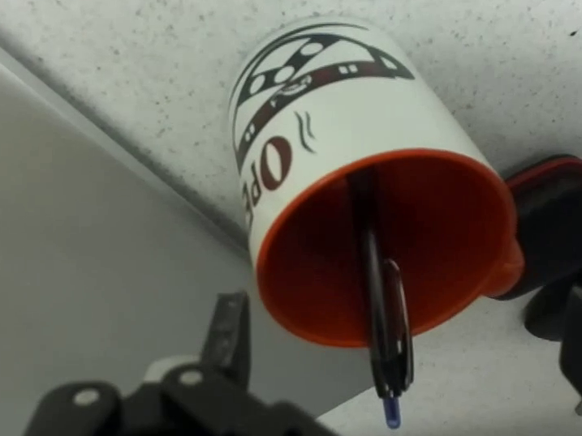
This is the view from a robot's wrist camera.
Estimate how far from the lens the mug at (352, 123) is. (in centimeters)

17.1cm

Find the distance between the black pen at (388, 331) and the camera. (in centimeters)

19.8cm

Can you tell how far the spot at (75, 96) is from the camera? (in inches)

9.4in

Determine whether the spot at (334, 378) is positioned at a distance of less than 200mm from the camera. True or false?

False

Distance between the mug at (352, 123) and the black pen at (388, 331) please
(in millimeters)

72mm

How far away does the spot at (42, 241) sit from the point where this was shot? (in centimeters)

25.8cm

